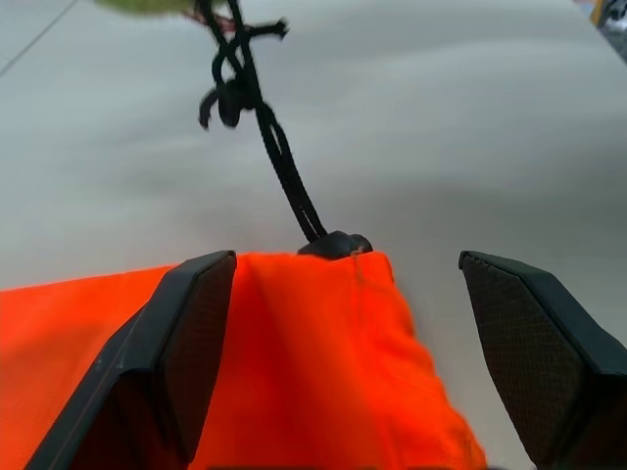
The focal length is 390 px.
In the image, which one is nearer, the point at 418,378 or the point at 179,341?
the point at 179,341

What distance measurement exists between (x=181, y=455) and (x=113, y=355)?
2.4cm

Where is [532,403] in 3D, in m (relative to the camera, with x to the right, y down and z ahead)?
(0.041, 0.031, 0.072)

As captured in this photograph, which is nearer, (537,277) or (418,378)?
(537,277)

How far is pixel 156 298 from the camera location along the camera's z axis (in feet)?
0.23

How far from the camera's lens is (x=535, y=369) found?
0.07m

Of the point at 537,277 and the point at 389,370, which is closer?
the point at 537,277

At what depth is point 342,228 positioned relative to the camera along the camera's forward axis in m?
0.15

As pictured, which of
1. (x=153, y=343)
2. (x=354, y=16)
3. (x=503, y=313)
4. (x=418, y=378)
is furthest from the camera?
(x=354, y=16)

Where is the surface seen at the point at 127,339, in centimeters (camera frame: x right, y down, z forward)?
(-3.0, 1.6, 6.3)

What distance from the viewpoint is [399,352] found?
106 mm

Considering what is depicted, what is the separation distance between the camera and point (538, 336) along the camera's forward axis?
70 millimetres

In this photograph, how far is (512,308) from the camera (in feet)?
0.26

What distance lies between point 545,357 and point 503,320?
0.57 inches

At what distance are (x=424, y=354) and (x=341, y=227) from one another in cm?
6.2

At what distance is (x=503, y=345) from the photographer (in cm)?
8.2

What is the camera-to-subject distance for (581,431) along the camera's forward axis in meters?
0.06

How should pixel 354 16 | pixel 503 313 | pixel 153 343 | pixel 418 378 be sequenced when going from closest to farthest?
pixel 153 343
pixel 503 313
pixel 418 378
pixel 354 16

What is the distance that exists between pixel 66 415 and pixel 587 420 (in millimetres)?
79

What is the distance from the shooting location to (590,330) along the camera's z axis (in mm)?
64

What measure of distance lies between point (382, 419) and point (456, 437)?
0.02m

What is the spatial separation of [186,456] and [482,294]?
72 mm

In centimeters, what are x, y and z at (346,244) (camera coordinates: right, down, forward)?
(1.2, 0.2, 13.4)
